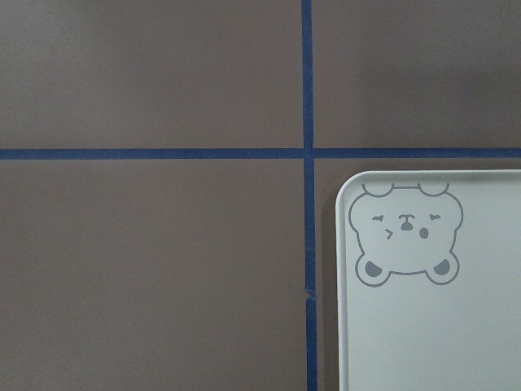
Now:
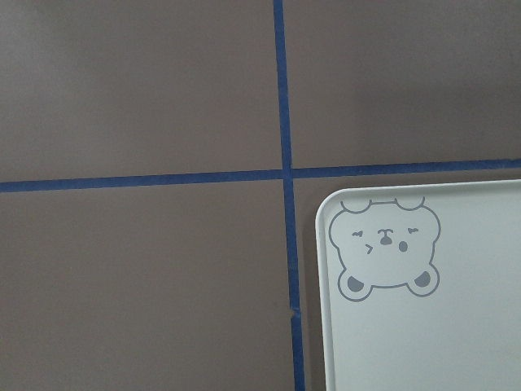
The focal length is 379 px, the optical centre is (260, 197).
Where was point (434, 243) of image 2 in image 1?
[456, 230]
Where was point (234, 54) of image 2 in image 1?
[259, 25]
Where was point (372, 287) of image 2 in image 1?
[390, 273]
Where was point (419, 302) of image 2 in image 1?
[437, 290]
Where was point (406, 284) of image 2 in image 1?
[425, 271]
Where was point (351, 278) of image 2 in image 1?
[369, 262]
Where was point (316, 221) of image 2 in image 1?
[336, 203]
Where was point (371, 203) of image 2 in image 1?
[393, 187]
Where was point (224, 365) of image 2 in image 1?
[236, 345]
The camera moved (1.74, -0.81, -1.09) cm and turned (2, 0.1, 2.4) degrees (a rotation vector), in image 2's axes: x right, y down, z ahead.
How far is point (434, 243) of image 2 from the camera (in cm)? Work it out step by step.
In image 1: (456, 230)
Lens distortion: small
Without the rotation = (456, 230) rotated by (-2, -0.1, -2.4) degrees = (457, 235)
Shift in x = 457 - 434 = 23 px
Pixels from centre = 457 - 260 = 197 px
Depth = (focal length * move right - pixels from centre * move ahead) / shift = (379 * 1.74 - 197 * (-1.09)) / 23 = (659.46 - (-214.73)) / 23 = 874.19 / 23 = 38.0 cm
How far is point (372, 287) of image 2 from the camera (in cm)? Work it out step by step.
In image 1: (390, 273)
Lens distortion: small
Without the rotation = (390, 273) rotated by (-2, -0.1, -2.4) degrees = (394, 281)
Shift in x = 394 - 372 = 22 px
Pixels from centre = 394 - 260 = 134 px
Depth = (focal length * move right - pixels from centre * move ahead) / shift = (379 * 1.74 - 134 * (-1.09)) / 22 = (659.46 - (-146.06)) / 22 = 805.52 / 22 = 36.6 cm
